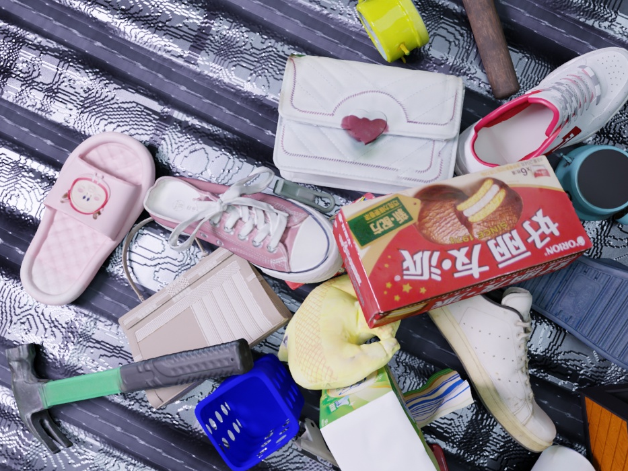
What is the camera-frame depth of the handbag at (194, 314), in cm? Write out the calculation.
Edges: (148, 403), (286, 306)
True size across the line of sight ≈ 19.6 cm
Size in pixels = sqrt((286 - 148)^2 + (403 - 306)^2) = 169 px
Focal length ≈ 620 px
Distance from the camera = focal length * true size / size in pixels = 620 * 19.6 / 169 = 71.9 cm
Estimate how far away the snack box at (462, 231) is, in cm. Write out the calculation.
Edges: (346, 271), (570, 200)
True size across the line of sight ≈ 23.9 cm
Size in pixels = sqrt((570 - 346)^2 + (271 - 200)^2) = 235 px
Distance from the camera = focal length * true size / size in pixels = 620 * 23.9 / 235 = 63.1 cm
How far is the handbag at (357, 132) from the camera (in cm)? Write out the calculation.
Edges: (277, 115), (457, 140)
True size across the line of sight ≈ 20.3 cm
Size in pixels = sqrt((457 - 277)^2 + (140 - 115)^2) = 182 px
Distance from the camera = focal length * true size / size in pixels = 620 * 20.3 / 182 = 69.2 cm
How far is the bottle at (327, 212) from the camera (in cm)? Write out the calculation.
Edges: (299, 187), (299, 287)
True size across the line of sight ≈ 11.5 cm
Size in pixels = 287 - 187 = 100 px
Distance from the camera = focal length * true size / size in pixels = 620 * 11.5 / 100 = 71.3 cm
